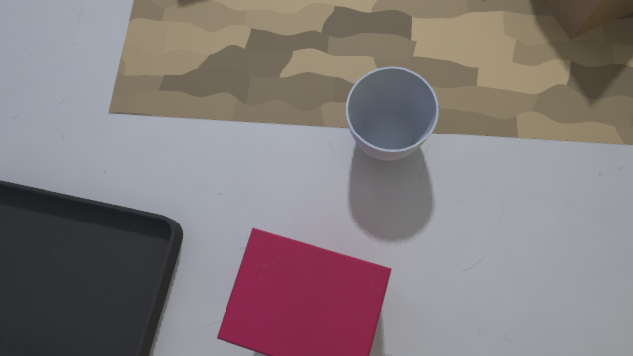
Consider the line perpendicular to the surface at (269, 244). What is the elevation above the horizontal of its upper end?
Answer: Roughly 90°.
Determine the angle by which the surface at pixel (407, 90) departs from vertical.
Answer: Roughly 10°.
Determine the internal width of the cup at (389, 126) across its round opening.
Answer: Roughly 5 cm.
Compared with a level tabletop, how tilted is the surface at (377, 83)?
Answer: Roughly 82°.
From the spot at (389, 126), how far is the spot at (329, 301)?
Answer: Roughly 13 cm.
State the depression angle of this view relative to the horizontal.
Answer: Roughly 75°.
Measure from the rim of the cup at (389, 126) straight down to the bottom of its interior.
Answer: Roughly 4 cm.
